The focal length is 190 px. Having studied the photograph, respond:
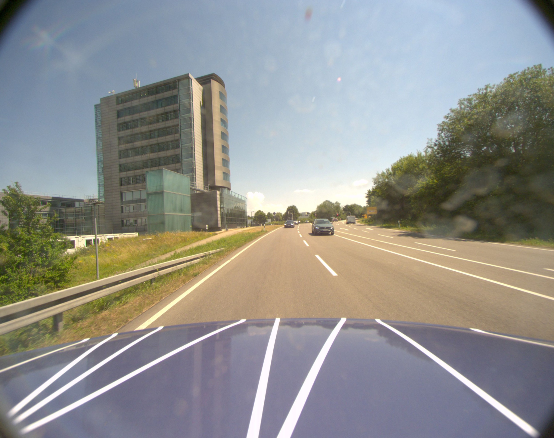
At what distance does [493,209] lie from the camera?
1627 cm

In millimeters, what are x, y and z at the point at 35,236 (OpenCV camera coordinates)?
(-12666, 803, 10149)

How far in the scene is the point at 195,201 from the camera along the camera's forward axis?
42.9m

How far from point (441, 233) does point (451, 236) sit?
3.55 metres

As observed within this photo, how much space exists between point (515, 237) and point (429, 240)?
5102 mm

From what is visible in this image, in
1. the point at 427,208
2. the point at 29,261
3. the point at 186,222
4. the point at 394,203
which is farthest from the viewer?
the point at 394,203

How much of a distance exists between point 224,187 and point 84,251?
101 ft

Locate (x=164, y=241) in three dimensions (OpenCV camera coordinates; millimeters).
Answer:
(-14420, 2606, 24793)

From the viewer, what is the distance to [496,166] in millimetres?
15879

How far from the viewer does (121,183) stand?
164 ft

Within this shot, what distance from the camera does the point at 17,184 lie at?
31.8ft

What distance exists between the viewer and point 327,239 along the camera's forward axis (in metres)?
15.6

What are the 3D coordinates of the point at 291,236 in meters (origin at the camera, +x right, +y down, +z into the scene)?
(1.38, 1.53, 20.27)

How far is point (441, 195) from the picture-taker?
26.8 metres

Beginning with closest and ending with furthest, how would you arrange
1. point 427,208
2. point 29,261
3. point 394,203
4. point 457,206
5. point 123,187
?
point 29,261
point 457,206
point 427,208
point 394,203
point 123,187

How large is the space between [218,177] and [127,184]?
77.4 feet

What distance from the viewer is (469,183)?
20.2 meters

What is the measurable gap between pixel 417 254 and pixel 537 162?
42.8 ft

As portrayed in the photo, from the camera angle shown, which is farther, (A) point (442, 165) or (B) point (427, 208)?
(B) point (427, 208)

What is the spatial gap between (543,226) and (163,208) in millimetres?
38669

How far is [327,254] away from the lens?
9401mm

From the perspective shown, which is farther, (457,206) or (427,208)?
(427,208)

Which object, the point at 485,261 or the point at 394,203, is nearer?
the point at 485,261
